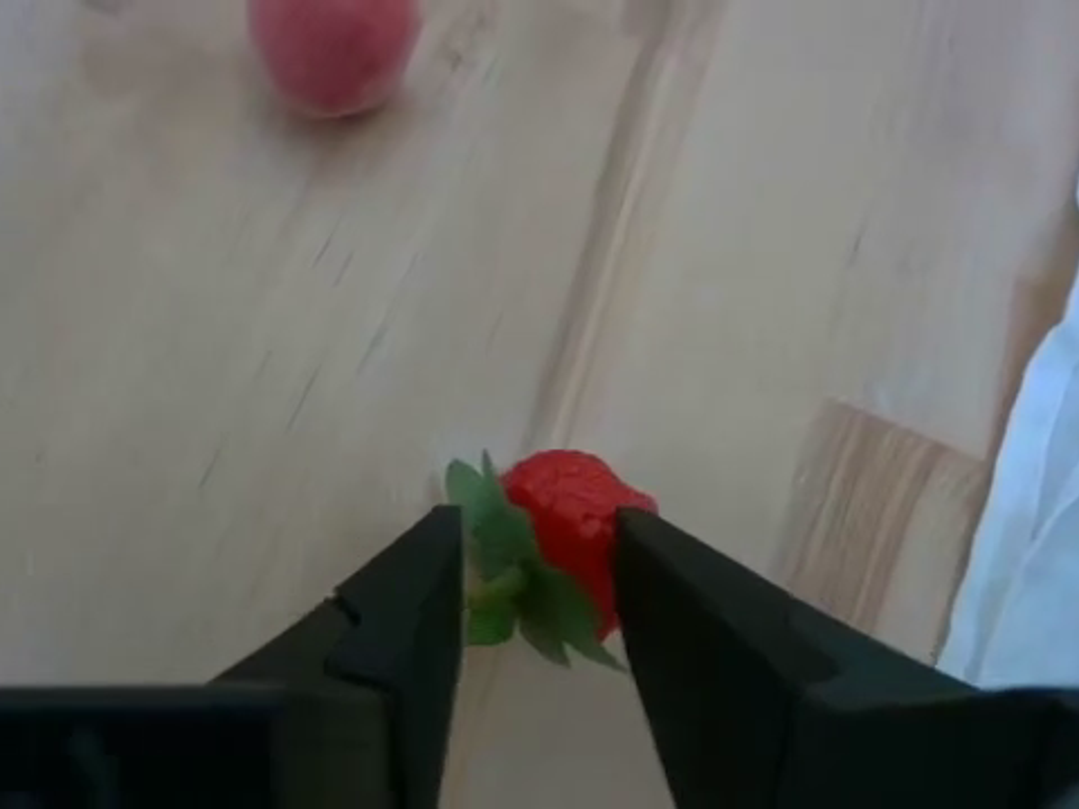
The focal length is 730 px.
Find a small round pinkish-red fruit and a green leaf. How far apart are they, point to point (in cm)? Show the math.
Small round pinkish-red fruit: at (336, 43), depth ~ 12.6 cm
Green leaf: at (491, 619), depth ~ 11.7 cm
Offset across the image ~ 10.1 cm
Depth offset = 12.6 - 11.7 = 0.9 cm
Distance = sqrt(offset across the image**2 + depth offset**2) = sqrt(10.1**2 + 0.9**2) = 10.1 cm
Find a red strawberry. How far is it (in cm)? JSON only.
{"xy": [565, 484], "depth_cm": 12.1}
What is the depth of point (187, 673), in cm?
11.8
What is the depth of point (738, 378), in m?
0.146
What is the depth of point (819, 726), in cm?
5.4
